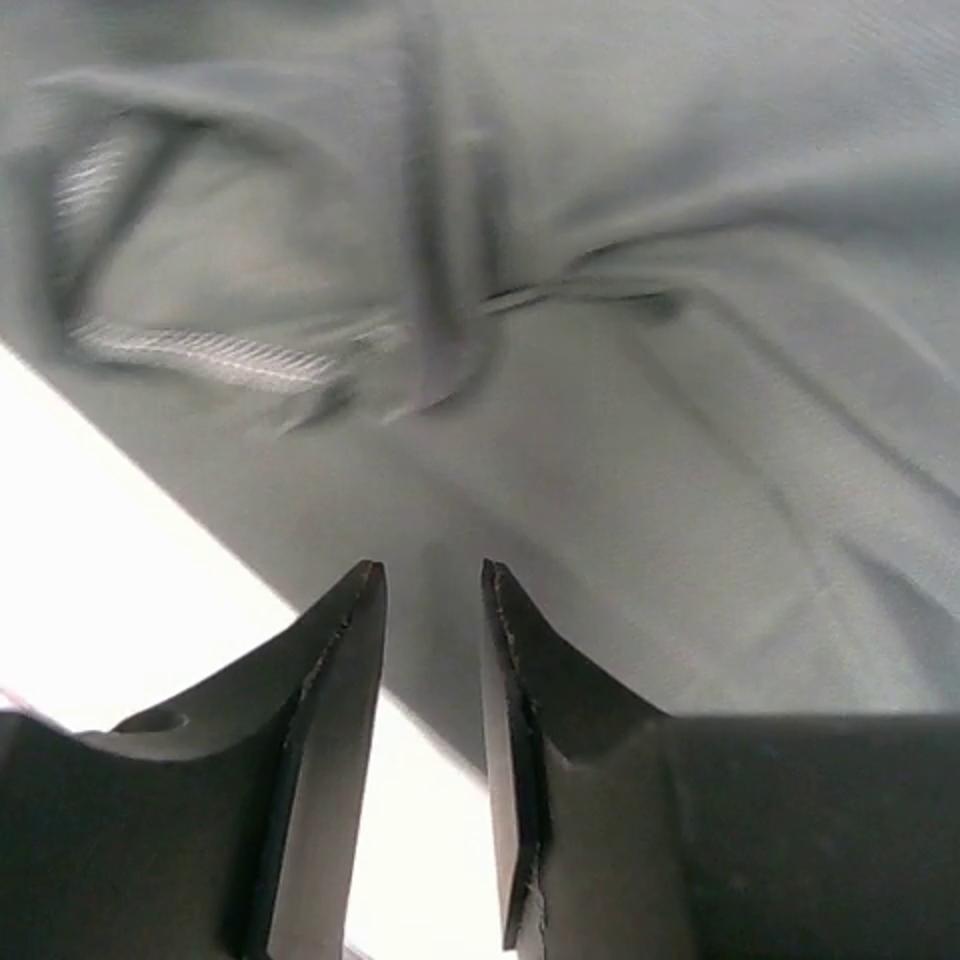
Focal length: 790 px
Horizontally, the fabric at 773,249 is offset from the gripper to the right.
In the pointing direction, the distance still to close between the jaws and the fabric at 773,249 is 0.046 m.
